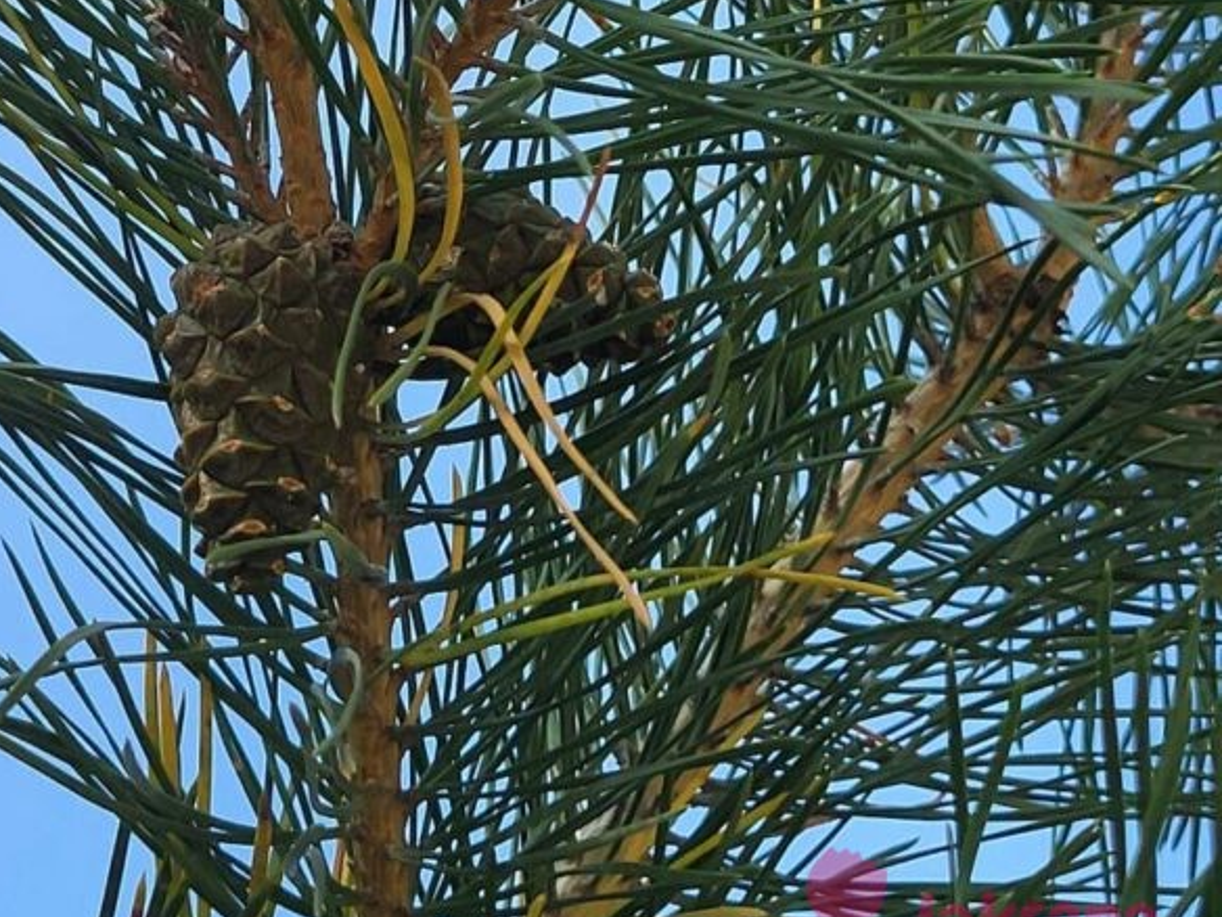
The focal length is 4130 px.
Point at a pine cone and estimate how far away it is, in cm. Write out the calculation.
Pixel: (256, 384)
Endpoints: (239, 585), (268, 225)
Apparent span = √((268 − 239)² + (585 − 225)²) = 361 px
Physical span ≈ 4.9 cm
Distance = focal length × physical span / apparent span = 4130 × 4.9 / 361 = 56.1 cm
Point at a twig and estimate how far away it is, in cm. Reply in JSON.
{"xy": [856, 511], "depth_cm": 64.8}
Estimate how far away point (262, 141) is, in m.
0.605
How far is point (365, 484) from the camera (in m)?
0.580
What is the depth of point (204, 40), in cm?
59.9
